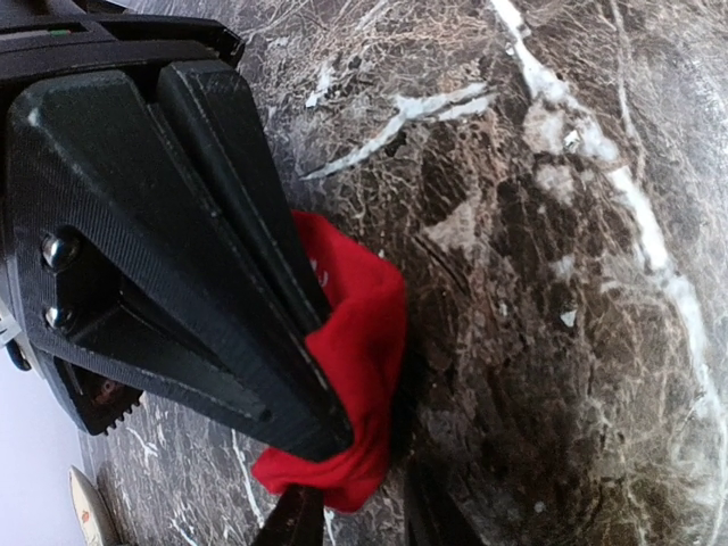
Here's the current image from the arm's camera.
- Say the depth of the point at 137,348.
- That's 2.8 inches.
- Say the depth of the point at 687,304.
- That's 2.4 inches.
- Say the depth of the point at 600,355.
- That's 2.9 inches.
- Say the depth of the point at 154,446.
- That's 8.9 inches.
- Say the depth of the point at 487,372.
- That's 3.6 inches.
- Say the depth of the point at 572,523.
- That's 2.8 inches.
